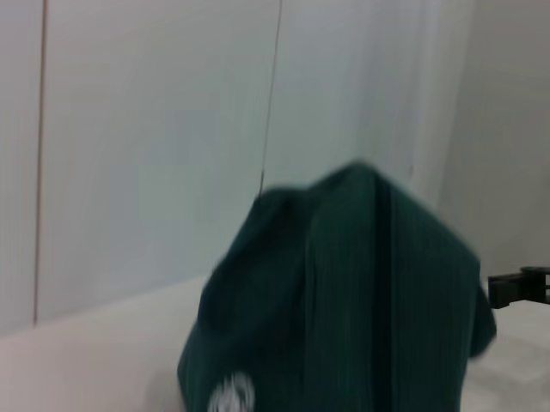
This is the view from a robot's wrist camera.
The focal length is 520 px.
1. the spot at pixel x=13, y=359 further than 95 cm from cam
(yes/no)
no
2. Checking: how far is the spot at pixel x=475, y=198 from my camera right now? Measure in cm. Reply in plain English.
The range from the camera to the spot at pixel x=475, y=198 is 156.1 cm.
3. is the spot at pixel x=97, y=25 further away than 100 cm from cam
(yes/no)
no
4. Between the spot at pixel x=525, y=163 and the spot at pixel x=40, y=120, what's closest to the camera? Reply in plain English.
Of the spot at pixel x=525, y=163 and the spot at pixel x=40, y=120, nearest the camera position is the spot at pixel x=40, y=120.
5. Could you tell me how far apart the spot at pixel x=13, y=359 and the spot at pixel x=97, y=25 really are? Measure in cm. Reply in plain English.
Going straight from the spot at pixel x=13, y=359 to the spot at pixel x=97, y=25 covers 30.6 cm.
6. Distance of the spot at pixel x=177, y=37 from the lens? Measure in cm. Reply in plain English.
The range from the camera to the spot at pixel x=177, y=37 is 58.1 cm.
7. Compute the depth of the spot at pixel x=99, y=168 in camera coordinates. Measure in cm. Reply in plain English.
The spot at pixel x=99, y=168 lies at roughly 53.7 cm from the camera.
